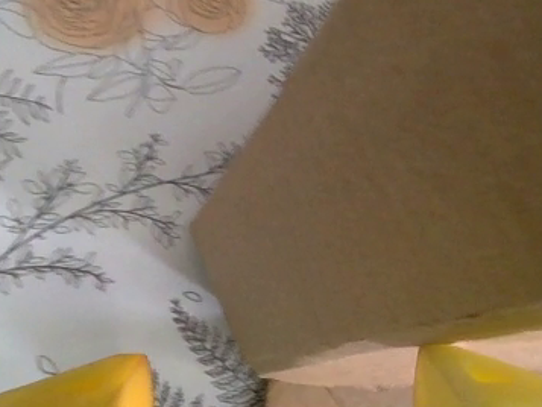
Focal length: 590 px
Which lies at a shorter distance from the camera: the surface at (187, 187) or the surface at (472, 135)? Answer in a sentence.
Comparing the surface at (187, 187) with the surface at (472, 135), the nearer to the camera is the surface at (472, 135).
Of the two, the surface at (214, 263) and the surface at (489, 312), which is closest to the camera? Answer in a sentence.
In the depth comparison of the surface at (214, 263) and the surface at (489, 312), the closer one is the surface at (489, 312).
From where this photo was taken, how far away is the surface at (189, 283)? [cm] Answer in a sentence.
From where the picture was taken, the surface at (189, 283) is about 17.7 centimeters away.
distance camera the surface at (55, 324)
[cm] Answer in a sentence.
From where the picture was taken, the surface at (55, 324) is about 16.2 centimeters away.
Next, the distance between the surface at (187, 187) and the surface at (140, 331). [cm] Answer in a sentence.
The surface at (187, 187) and the surface at (140, 331) sit about 4.5 centimeters from each other.
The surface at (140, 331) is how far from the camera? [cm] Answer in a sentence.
The depth of the surface at (140, 331) is 16.9 centimeters.
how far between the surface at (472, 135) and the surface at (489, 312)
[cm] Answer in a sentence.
From the surface at (472, 135) to the surface at (489, 312) it is 2.2 centimeters.
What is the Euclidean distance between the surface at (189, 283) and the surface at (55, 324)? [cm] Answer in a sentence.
The real-world distance between the surface at (189, 283) and the surface at (55, 324) is approximately 3.8 centimeters.
